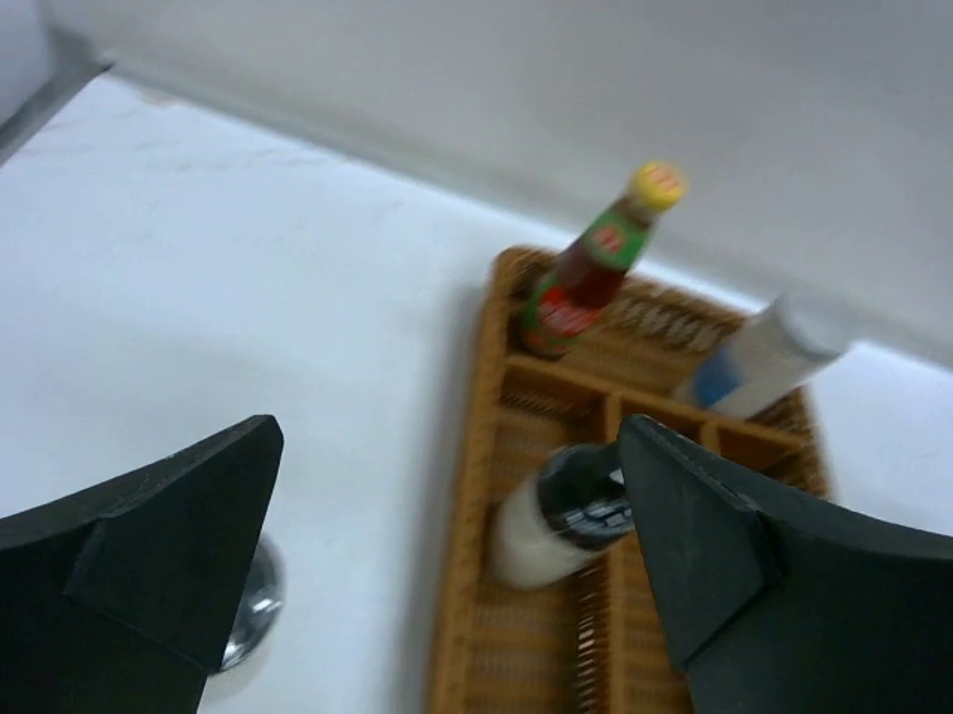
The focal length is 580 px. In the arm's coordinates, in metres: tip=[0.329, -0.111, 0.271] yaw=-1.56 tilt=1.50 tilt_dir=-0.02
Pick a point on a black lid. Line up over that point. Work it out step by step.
Black lid: pixel (574, 513)
Spot straight below the gripper: (324, 626)
Gap right in the picture: about 0.111 m
Gap up in the picture: about 0.041 m
Picture right, in the arm's axes = (cos(yaw), sin(yaw)) = (cos(-1.56), sin(-1.56)) = (0.011, -1.000)
Picture up, in the arm's axes = (-sin(yaw), cos(yaw)) = (1.000, 0.011)
Move = gap right * picture right + gap up * picture up = 0.111 * (0.011, -1.000) + 0.041 * (1.000, 0.011) = (0.042, -0.111) m
New position = tip + move = (0.329, -0.111) + (0.042, -0.111) = (0.371, -0.222) m
Distance to move = sqrt(0.042^2 + (-0.111)^2) = 0.119 m
Lined up already (within 0.02 m)? 0.119 >= 0.02, so no
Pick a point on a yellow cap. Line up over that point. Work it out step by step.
Yellow cap: pixel (657, 186)
Spot straight below the gripper: (324, 626)
Gap right in the picture: about 0.148 m
Gap up in the picture: about 0.224 m
Picture right, in the arm's axes = (cos(yaw), sin(yaw)) = (cos(-1.56), sin(-1.56)) = (0.011, -1.000)
Picture up, in the arm's axes = (-sin(yaw), cos(yaw)) = (1.000, 0.011)
Move = gap right * picture right + gap up * picture up = 0.148 * (0.011, -1.000) + 0.224 * (1.000, 0.011) = (0.226, -0.146) m
New position = tip + move = (0.329, -0.111) + (0.226, -0.146) = (0.555, -0.257) m
Distance to move = sqrt(0.226^2 + (-0.146)^2) = 0.269 m
Lined up already (within 0.02 m)? 0.269 >= 0.02, so no
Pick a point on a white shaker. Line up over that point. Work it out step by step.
White shaker: pixel (760, 357)
Spot straight below the gripper: (324, 626)
Gap right in the picture: about 0.271 m
Gap up in the picture: about 0.170 m
Picture right, in the arm's axes = (cos(yaw), sin(yaw)) = (cos(-1.56), sin(-1.56)) = (0.011, -1.000)
Picture up, in the arm's axes = (-sin(yaw), cos(yaw)) = (1.000, 0.011)
Move = gap right * picture right + gap up * picture up = 0.271 * (0.011, -1.000) + 0.170 * (1.000, 0.011) = (0.173, -0.269) m
New position = tip + move = (0.329, -0.111) + (0.173, -0.269) = (0.502, -0.380) m
Distance to move = sqrt(0.173^2 + (-0.269)^2) = 0.320 m
Lined up already (within 0.02 m)? 0.320 >= 0.02, so no
